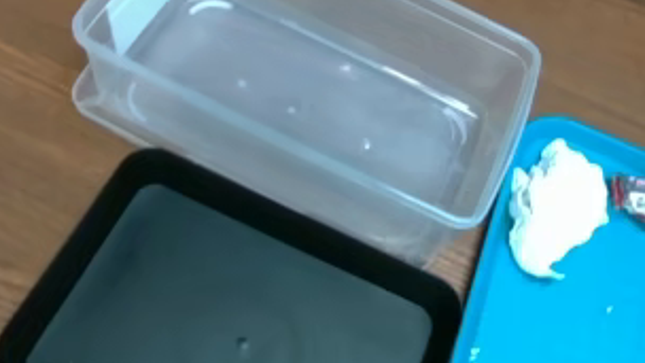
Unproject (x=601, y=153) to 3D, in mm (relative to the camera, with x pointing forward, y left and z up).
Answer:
(622, -257, 25)

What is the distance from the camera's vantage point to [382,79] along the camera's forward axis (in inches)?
24.49

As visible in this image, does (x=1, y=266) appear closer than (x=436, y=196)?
Yes

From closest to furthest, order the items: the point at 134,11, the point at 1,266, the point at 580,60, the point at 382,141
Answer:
the point at 1,266, the point at 134,11, the point at 382,141, the point at 580,60

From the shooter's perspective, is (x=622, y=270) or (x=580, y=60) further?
(x=580, y=60)

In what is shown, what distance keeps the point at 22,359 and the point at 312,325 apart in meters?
0.20

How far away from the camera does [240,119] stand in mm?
465

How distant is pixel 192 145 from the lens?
528 millimetres

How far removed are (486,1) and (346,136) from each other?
0.784ft

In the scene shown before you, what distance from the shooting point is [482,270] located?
0.55 meters

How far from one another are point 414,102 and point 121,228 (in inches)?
10.69

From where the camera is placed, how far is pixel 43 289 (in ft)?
1.56

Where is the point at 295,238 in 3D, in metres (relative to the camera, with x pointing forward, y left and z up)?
(0.530, 0.020, -0.044)

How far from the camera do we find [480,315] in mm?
533

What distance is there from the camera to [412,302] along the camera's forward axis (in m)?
0.53

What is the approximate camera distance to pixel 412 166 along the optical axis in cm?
58.4

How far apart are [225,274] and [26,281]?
13.7 cm

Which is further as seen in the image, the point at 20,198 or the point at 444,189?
the point at 444,189

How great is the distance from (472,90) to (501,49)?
6.3 centimetres

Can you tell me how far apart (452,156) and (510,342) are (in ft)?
0.54

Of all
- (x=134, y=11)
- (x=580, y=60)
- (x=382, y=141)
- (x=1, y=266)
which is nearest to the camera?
(x=1, y=266)

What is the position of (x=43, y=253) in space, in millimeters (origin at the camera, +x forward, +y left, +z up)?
(502, 199, -51)

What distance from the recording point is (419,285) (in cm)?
51.9
